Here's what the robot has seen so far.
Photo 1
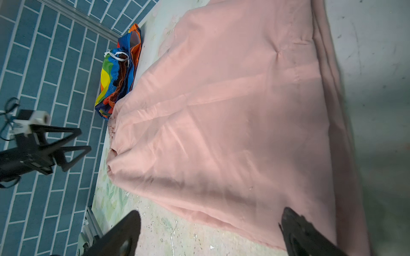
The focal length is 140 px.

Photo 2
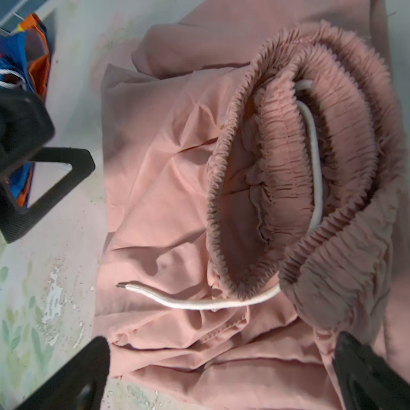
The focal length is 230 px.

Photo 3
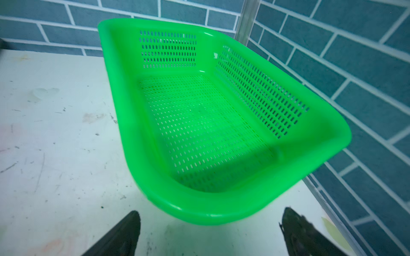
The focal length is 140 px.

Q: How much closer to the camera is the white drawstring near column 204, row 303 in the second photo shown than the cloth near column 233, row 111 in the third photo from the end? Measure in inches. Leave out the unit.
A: 1.5
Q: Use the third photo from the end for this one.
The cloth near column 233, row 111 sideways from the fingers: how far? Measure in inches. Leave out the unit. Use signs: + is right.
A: 1.3
